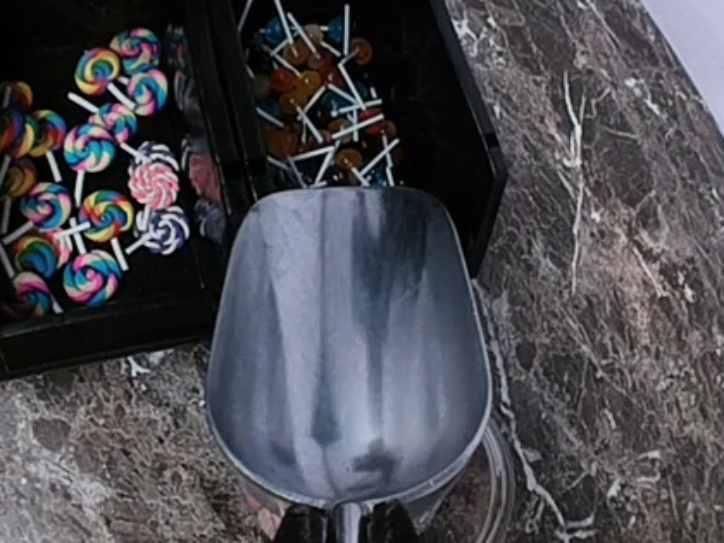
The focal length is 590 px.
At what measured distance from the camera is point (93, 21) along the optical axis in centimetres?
24.2

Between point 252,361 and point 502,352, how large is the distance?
0.239 m

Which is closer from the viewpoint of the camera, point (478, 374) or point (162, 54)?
point (478, 374)

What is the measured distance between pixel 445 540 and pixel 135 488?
0.527 feet

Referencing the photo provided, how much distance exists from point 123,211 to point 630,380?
327 millimetres

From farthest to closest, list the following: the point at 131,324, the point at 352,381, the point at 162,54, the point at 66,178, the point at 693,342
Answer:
the point at 693,342
the point at 162,54
the point at 66,178
the point at 131,324
the point at 352,381

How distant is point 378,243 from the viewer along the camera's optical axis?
134 millimetres

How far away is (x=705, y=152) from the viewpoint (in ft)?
1.510

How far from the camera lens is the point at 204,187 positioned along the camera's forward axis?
0.782 ft

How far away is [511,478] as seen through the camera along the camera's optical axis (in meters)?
0.315

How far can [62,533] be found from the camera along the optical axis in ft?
0.743

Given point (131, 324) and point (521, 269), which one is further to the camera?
point (521, 269)

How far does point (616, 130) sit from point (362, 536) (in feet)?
1.354

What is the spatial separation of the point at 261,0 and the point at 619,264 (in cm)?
28.8

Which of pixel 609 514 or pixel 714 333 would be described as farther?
pixel 714 333

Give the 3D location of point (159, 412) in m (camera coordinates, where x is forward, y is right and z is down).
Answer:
(0.256, -0.093, 0.066)

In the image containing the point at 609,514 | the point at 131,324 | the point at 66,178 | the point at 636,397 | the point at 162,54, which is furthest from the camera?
the point at 636,397

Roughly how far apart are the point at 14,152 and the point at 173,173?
0.256ft

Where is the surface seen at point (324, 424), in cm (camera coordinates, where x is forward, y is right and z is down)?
(11.1, -0.7, 3.0)

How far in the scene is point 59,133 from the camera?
25.3 cm

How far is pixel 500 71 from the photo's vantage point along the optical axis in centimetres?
38.2

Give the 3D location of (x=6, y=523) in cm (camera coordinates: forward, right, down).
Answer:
(21.7, -15.8, 11.7)

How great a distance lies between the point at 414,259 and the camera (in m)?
0.132
